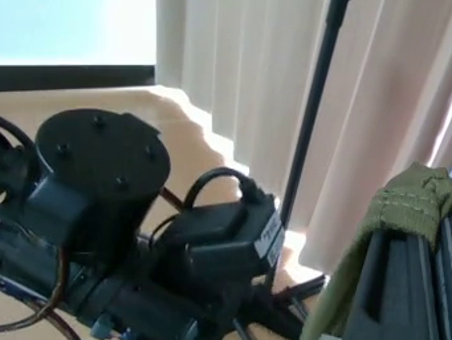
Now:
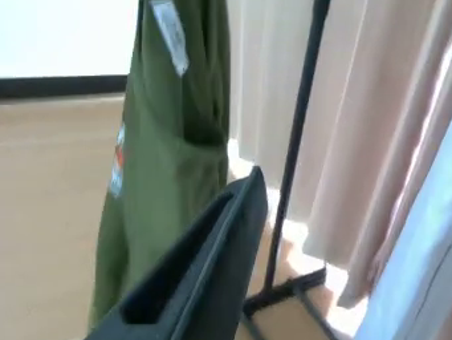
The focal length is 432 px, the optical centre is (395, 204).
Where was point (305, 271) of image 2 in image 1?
[301, 280]
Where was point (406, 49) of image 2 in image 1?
[421, 63]
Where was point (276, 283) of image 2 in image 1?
[275, 291]
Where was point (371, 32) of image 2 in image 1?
[385, 42]
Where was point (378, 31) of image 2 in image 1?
[392, 42]
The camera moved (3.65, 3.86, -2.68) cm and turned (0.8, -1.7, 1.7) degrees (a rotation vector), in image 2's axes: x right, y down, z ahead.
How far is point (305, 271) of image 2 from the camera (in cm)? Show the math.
In image 1: (301, 280)
Lens distortion: small
Corrected for the turn = (301, 280) rotated by (-0.8, 1.7, -1.7) degrees = (316, 288)
Disparity in y = 288 - 271 = 17 px
Pixels from centre = 288 - 204 = 84 px
Depth = (focal length · move down - pixels from centre · move ahead) / disparity = (432 · 3.86 - 84 · (-2.68)) / 17 = (1667.52 - (-225.12)) / 17 = 1892.64 / 17 = 111.3 cm
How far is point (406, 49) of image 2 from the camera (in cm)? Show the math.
In image 1: (421, 63)
Lens distortion: small
Corrected for the turn = (421, 63) rotated by (-0.8, 1.7, -1.7) degrees = (430, 68)
Disparity in x = 430 - 406 = 24 px
Pixels from centre = 430 - 395 = 35 px
Depth = (focal length · move right - pixels from centre · move ahead) / disparity = (432 · 3.65 - 35 · (-2.68)) / 24 = (1576.8 - (-93.8)) / 24 = 1670.6 / 24 = 69.6 cm
